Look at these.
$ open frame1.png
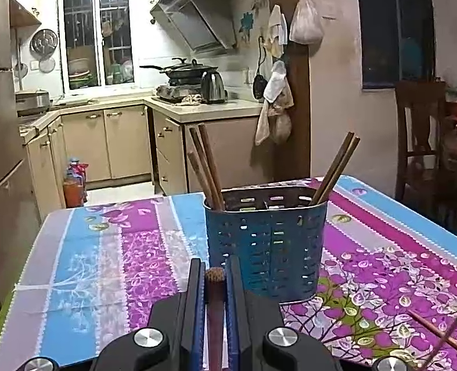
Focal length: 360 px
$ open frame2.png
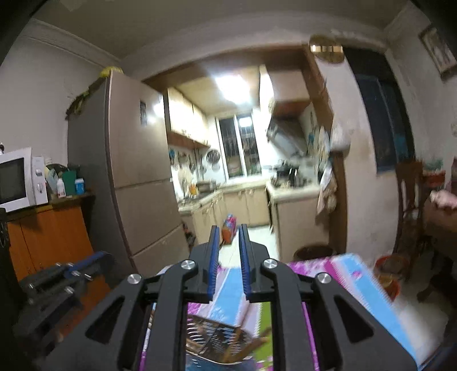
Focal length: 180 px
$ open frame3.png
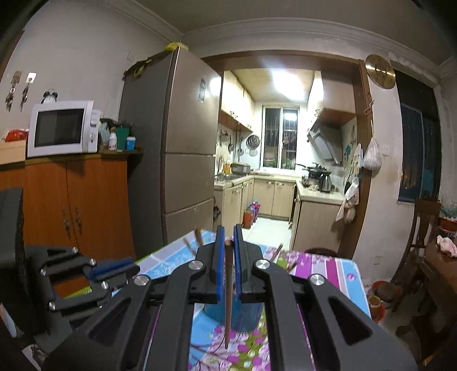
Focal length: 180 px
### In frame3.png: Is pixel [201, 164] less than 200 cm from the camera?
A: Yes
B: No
A

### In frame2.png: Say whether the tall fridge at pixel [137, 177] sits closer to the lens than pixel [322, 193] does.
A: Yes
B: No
A

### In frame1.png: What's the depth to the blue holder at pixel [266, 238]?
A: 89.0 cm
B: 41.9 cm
B

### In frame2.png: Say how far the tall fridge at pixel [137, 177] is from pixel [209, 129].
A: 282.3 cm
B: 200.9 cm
A

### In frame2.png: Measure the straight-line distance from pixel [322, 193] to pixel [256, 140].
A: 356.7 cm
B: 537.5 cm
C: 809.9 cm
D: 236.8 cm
D

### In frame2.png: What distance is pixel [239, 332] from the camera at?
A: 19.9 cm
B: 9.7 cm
A

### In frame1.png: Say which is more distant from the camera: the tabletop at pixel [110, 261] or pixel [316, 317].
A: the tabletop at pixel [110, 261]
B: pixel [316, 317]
A

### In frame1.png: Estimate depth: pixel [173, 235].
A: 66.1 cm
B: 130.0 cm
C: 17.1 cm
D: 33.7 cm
A

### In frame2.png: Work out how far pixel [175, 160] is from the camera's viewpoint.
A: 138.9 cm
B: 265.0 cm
B

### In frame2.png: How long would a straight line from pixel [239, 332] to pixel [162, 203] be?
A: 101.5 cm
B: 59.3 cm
A

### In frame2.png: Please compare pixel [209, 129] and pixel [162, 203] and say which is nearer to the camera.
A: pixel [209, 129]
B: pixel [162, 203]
B

